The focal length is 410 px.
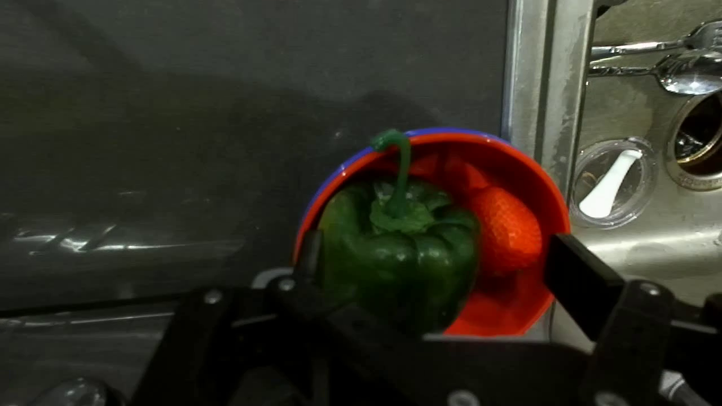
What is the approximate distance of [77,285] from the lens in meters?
0.256

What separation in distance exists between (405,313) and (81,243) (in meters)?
0.200

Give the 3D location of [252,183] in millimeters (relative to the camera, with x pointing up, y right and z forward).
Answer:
(12, -63, 238)

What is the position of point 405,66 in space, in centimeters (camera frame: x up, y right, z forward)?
(7.2, 2.3, 21.8)

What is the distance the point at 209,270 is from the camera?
0.851 ft

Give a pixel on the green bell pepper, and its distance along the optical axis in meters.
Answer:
(395, 253), 0.165 meters

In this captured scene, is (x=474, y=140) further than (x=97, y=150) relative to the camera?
No

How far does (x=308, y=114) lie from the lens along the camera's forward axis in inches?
8.82

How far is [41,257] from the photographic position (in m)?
0.247

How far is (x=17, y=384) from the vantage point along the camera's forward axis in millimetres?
189

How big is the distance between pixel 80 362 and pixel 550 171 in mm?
267

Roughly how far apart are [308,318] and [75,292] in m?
0.234

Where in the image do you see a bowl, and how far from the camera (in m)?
(496, 316), 0.218 m

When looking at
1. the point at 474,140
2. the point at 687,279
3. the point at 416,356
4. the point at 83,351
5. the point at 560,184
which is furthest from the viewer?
the point at 687,279

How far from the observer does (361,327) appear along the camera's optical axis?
90 mm

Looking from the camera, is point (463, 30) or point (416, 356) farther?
point (463, 30)

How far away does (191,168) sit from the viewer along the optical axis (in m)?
0.232

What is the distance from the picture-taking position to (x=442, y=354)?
0.272 ft

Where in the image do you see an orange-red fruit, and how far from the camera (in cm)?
[508, 230], 19.8 cm

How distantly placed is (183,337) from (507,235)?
15.3cm
